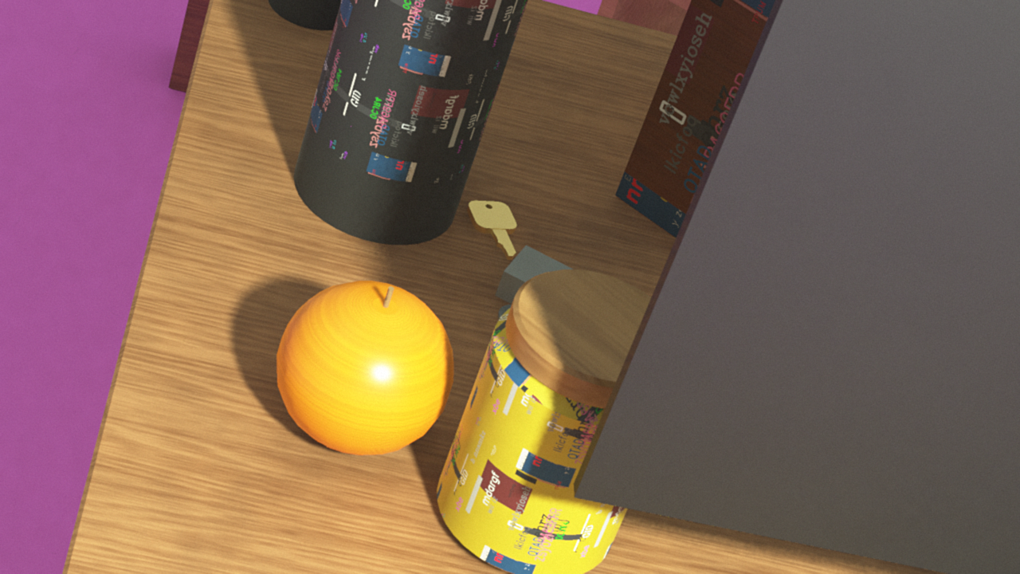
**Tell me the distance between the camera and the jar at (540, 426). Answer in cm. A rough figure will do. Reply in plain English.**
Around 90cm.

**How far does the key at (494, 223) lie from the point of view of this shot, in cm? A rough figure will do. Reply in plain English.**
Around 115cm.

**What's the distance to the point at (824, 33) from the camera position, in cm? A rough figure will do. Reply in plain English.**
It's 74cm away.

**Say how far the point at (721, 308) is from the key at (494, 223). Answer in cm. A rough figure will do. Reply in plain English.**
About 35cm.

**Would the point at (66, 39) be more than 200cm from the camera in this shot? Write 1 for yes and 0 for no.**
1

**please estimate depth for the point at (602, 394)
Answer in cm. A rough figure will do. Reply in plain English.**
Depth: 89cm.

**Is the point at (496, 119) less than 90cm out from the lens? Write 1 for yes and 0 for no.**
0

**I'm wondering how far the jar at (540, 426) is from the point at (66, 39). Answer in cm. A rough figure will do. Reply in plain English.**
Close to 187cm.

